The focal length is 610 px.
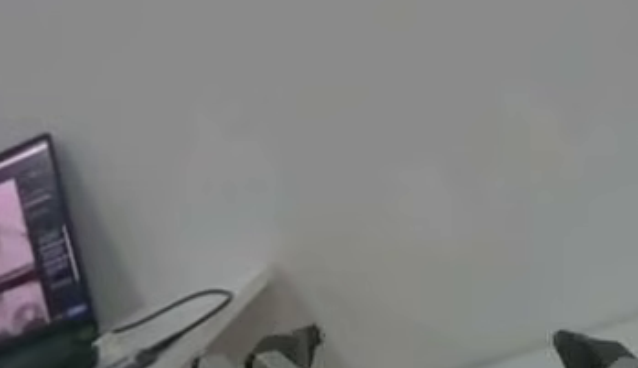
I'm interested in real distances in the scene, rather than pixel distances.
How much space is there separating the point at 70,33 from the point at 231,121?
0.23m

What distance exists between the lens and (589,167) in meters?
0.63

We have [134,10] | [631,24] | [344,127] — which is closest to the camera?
[631,24]

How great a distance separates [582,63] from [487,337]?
33.3 centimetres

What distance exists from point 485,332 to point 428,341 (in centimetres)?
7.0

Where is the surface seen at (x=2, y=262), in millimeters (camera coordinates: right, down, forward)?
(-398, 101, 837)

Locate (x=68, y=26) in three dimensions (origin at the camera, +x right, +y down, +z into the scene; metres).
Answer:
(-0.305, -0.194, 0.808)

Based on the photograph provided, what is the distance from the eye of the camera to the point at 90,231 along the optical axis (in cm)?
84.4

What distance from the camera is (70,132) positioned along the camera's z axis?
32.73 inches

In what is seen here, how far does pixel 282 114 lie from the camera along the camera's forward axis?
2.419 feet

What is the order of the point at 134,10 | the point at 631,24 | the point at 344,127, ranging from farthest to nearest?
1. the point at 134,10
2. the point at 344,127
3. the point at 631,24

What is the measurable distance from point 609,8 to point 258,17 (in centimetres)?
39.5

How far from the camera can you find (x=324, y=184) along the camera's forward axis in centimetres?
73.3

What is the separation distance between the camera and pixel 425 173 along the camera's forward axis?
2.270ft

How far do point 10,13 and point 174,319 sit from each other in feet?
1.53

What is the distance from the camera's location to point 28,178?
0.84 meters

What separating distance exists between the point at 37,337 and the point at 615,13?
0.78m

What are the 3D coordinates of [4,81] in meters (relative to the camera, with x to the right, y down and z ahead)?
(-0.399, -0.131, 0.850)

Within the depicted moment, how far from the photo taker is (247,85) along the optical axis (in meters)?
0.75

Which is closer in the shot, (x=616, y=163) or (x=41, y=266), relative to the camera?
(x=616, y=163)

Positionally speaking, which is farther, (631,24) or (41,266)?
(41,266)

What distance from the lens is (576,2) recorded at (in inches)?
24.15

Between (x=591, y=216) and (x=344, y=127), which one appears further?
(x=344, y=127)
